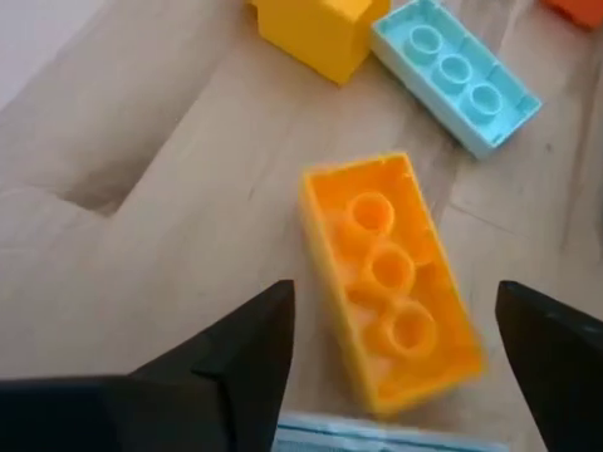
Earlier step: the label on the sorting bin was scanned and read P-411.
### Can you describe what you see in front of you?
Several colourful plastic building bricks are lying on a creased, pale brownish surface. An orange one is near the centre, with yellow and light-blue ones towards the top and part of a red-orange item in the top right corner. My dark gripper fingers reach in from the lower left and right, and part of a pale blue object shows at the bottom edge.

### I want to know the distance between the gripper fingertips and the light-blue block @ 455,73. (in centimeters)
8.8 centimetres

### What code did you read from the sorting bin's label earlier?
The label on the sorting bin read P-411.

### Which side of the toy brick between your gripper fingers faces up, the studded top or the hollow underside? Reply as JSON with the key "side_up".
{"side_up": "hollow underside"}

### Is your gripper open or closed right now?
My gripper is open.

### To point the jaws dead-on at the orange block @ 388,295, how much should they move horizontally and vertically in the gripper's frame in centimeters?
0.3 centimetres left / 0.3 centimetres up

